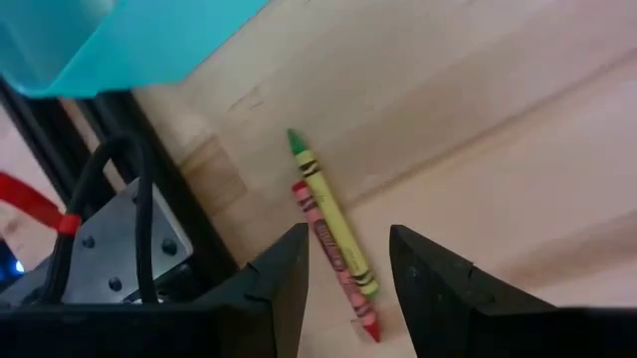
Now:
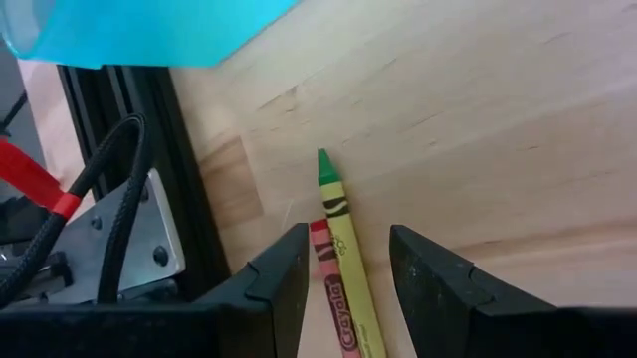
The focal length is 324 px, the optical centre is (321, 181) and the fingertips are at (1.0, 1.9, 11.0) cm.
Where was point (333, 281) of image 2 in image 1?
[319, 224]
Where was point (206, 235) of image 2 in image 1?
[202, 222]
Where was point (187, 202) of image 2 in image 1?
[180, 199]
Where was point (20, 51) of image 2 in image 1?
[30, 88]
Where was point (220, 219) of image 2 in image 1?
[209, 207]
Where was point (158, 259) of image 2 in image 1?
[168, 250]
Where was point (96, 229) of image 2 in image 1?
[89, 246]
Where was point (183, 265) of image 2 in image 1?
[191, 249]
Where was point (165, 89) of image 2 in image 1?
[133, 107]
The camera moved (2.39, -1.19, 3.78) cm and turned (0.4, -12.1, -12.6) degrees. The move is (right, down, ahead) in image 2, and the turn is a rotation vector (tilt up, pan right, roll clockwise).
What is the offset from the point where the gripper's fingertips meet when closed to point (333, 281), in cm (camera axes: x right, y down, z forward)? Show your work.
In image 1: (319, 224)
Lens distortion: small
With the camera's turn undone = (319, 224) rotated by (-0.4, 12.1, 12.6) degrees = (378, 233)
Disparity in y = 233 - 281 = -48 px
Pixels from centre = 233 - 181 = 52 px
Depth = (focal length * move down - pixels from centre * move ahead) / disparity = (324 * (-1.19) - 52 * 3.78) / (-48) = (-385.56 - 196.56) / (-48) = -582.12 / (-48) = 12.1 cm
Right of the camera = (x - centre x) * depth / focal length = (333 - 321) * 12.1 / 324 = 0.4 cm
Down from the camera = (y - centre y) * depth / focal length = (281 - 181) * 12.1 / 324 = 3.7 cm
Offset = (right, down, depth) - fingertips = (0.4, 3.7, 12.1) - (1.0, 1.9, 11.0) = (-0.6, 1.8, 1.1) cm
Would the fingertips close on that exact spot? no
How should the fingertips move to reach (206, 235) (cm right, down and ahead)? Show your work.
In image 1: (202, 222)
Lens distortion: small
With the camera's turn undone = (202, 222) rotated by (-0.4, 12.1, 12.6) degrees = (269, 204)
Disparity in x = 269 - 206 = 63 px
Pixels from centre = 269 - 321 = -52 px
Depth = (focal length * move right - pixels from centre * move ahead) / disparity = (324 * 2.39 - (-52) * 3.78) / 63 = (774.36 - (-196.56)) / 63 = 970.92 / 63 = 15.4 cm
Right of the camera = (x - centre x) * depth / focal length = (206 - 321) * 15.4 / 324 = -5.5 cm
Down from the camera = (y - centre y) * depth / focal length = (235 - 181) * 15.4 / 324 = 2.6 cm
Offset = (right, down, depth) - fingertips = (-5.5, 2.6, 15.4) - (1.0, 1.9, 11.0) = (-6.5, 0.7, 4.4) cm
Would the fingertips close on that exact spot? no
